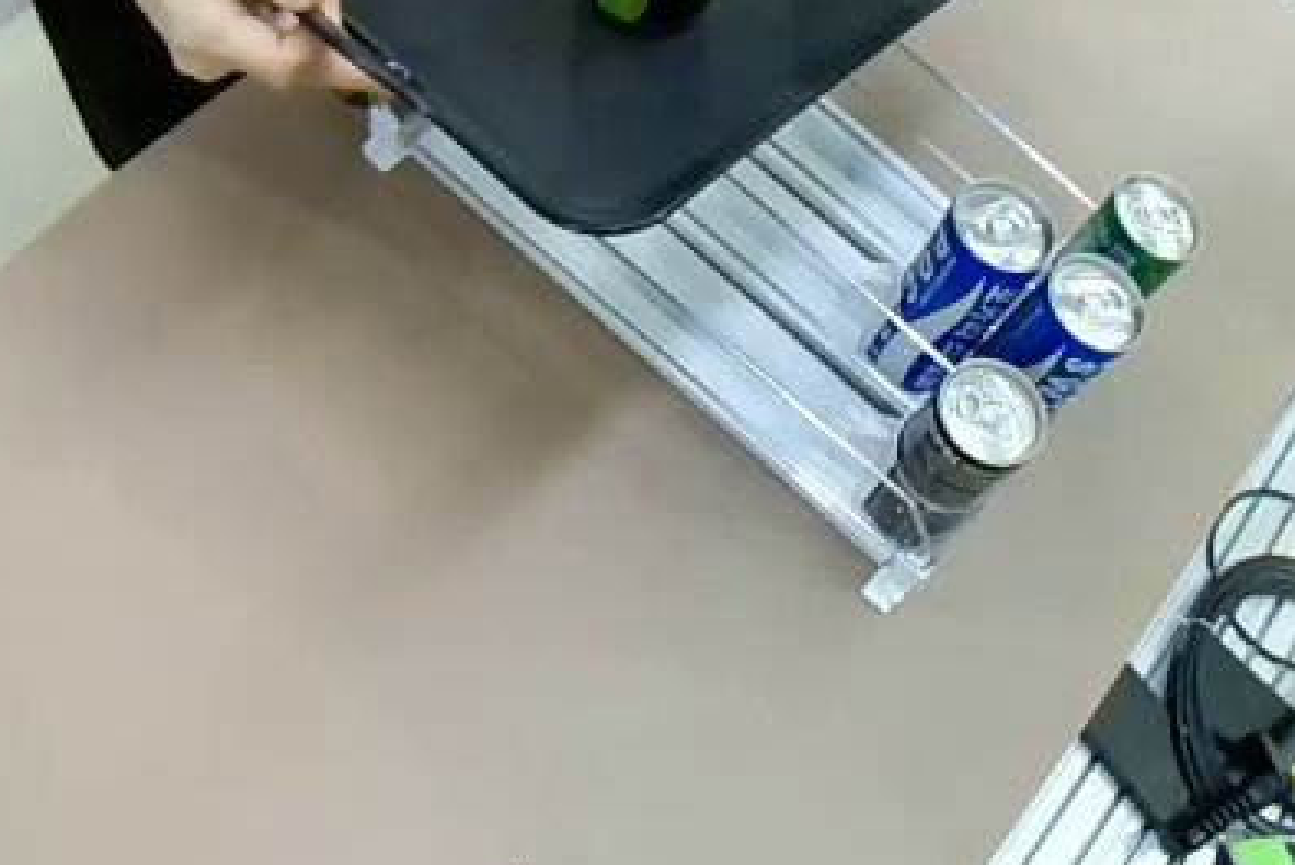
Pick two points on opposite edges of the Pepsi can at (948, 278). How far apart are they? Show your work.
Real size ≈ 4.8 cm
Opposite edges: (919, 258), (1000, 314)
Size in the image = sqrt((1000 - 919)^2 + (314 - 258)^2) = 98 px
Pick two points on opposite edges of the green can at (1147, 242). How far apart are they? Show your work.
Real size ≈ 4.9 cm
Opposite edges: (1103, 205), (1178, 269)
Size in the image = sqrt((1178 - 1103)^2 + (269 - 205)^2) = 99 px
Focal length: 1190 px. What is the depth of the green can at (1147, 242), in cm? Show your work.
Depth = focal length * real size / size in the image = 1190 * 4.9 / 99 = 58.9 cm
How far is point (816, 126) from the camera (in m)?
0.695
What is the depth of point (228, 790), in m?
0.492
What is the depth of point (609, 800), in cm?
54.2
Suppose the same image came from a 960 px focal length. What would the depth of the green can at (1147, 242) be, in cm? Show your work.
Depth = focal length * real size / size in the image = 960 * 4.9 / 99 = 47.5 cm
